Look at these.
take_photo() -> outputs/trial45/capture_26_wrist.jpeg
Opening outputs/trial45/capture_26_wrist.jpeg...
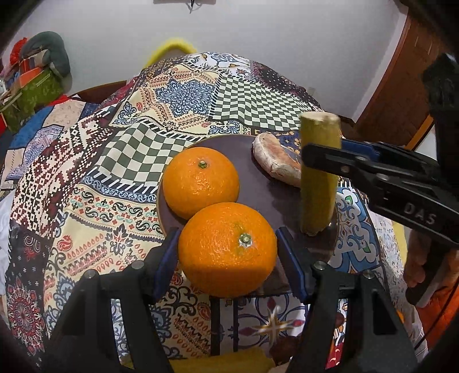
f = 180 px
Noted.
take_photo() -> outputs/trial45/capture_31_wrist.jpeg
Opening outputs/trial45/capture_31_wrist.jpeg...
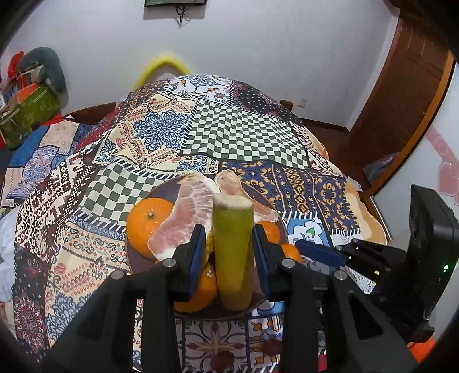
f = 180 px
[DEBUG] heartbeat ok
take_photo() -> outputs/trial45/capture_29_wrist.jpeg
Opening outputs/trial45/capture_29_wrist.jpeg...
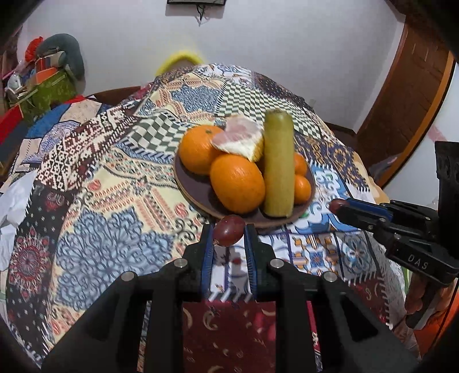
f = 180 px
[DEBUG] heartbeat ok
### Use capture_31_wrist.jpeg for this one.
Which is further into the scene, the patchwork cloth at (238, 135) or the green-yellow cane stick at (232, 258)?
The patchwork cloth sits farther back.

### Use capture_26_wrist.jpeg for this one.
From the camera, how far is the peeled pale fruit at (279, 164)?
Around 7.9 inches.

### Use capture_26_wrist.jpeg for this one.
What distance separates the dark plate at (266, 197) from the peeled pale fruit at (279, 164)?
Around 1.7 inches.

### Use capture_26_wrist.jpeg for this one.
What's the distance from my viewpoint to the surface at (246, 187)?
About 7.6 inches.

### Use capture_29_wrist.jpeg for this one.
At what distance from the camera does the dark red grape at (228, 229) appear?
The camera is 4.6 inches from the dark red grape at (228, 229).

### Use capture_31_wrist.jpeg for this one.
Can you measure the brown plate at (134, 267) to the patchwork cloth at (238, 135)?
Best guess: 12.5 inches.

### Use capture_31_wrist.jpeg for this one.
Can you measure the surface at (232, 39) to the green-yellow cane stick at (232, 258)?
Estimated: 54.1 inches.

